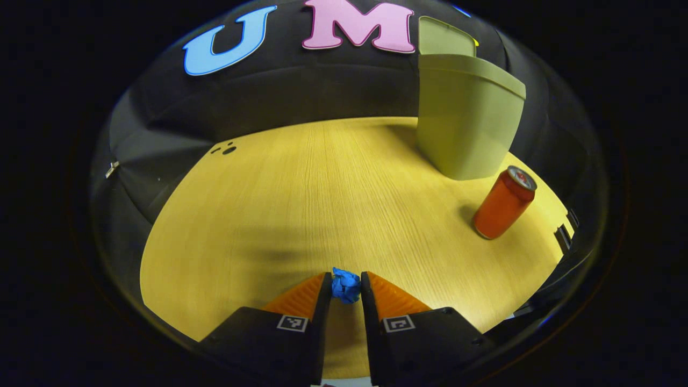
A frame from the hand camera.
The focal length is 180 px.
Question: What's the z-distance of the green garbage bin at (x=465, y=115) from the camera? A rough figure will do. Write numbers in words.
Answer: twenty centimetres

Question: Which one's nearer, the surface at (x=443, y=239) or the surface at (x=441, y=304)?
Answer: the surface at (x=441, y=304)

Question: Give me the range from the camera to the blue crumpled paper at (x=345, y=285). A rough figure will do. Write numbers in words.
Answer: twelve centimetres

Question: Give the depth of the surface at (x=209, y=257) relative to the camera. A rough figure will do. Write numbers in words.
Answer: eighteen centimetres

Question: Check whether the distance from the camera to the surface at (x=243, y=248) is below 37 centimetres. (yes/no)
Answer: yes

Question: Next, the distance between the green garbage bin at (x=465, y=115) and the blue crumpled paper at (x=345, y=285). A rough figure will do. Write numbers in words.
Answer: thirty-two centimetres

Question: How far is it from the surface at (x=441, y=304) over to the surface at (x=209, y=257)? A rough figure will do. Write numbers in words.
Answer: thirty-two centimetres

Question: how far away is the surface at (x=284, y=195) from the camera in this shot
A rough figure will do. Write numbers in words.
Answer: twenty-eight centimetres

